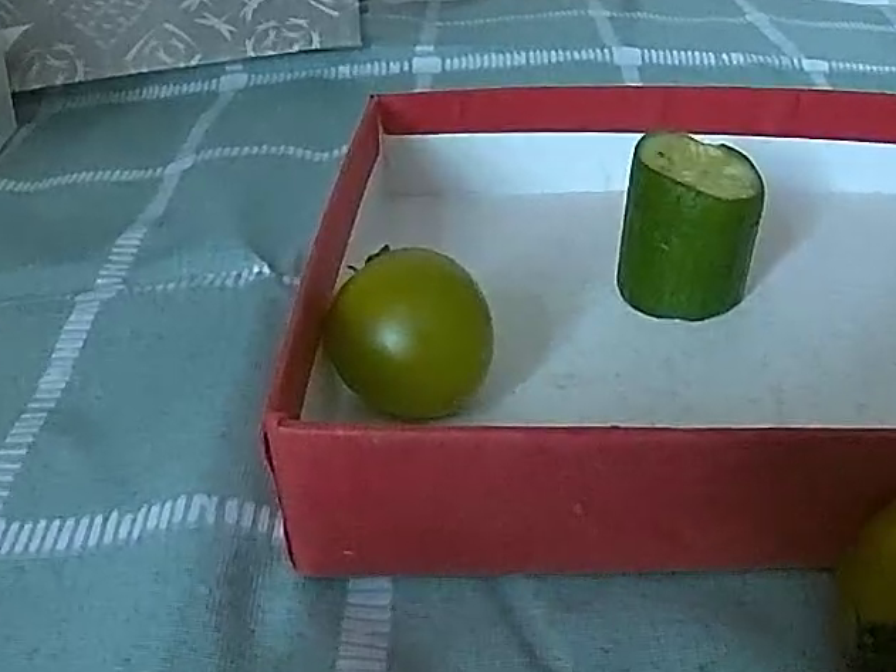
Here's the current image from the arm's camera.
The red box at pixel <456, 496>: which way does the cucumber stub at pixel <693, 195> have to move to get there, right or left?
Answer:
left
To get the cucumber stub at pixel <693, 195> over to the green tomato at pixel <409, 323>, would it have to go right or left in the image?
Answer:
left
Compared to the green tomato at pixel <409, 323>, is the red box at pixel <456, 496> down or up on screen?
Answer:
down
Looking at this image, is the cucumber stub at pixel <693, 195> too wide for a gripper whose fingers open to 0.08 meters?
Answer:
nope
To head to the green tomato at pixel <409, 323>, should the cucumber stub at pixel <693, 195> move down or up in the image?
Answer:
down
